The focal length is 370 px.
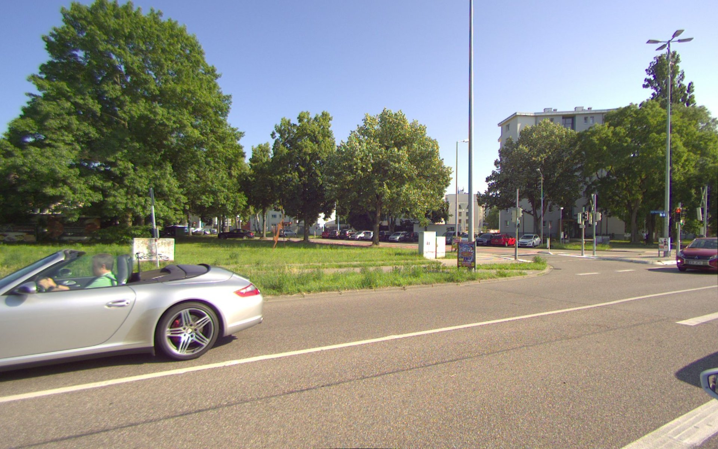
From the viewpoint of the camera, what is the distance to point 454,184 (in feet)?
93.9

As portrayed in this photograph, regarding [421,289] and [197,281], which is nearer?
[197,281]

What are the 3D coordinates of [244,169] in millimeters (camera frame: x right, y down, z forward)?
(-15377, -7241, 48244)

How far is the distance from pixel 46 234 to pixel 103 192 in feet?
32.3

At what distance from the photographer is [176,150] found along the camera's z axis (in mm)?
34182

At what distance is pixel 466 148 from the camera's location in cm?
1324

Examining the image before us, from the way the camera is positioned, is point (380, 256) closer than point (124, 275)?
No

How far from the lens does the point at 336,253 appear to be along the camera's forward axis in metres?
21.1

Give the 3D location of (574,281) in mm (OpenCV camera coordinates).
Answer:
(6576, 1601, 11395)

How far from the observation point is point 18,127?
26.4 m

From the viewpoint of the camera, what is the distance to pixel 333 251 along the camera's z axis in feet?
73.1

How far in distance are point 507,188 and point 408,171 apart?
30567 mm

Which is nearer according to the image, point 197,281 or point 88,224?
point 197,281

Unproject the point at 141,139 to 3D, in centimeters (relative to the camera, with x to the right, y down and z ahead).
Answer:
(-1984, -764, 3316)

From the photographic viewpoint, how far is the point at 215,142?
110 feet

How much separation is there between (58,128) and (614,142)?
59058 millimetres

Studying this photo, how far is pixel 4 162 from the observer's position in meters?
26.1

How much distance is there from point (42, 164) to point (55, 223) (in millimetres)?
15780

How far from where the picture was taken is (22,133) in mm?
27628

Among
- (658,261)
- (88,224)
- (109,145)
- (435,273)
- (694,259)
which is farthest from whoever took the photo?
(88,224)

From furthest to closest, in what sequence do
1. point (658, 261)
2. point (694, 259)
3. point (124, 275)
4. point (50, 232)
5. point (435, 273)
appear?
point (50, 232)
point (658, 261)
point (694, 259)
point (435, 273)
point (124, 275)

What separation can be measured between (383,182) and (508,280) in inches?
669

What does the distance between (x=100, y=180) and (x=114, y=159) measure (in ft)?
18.5
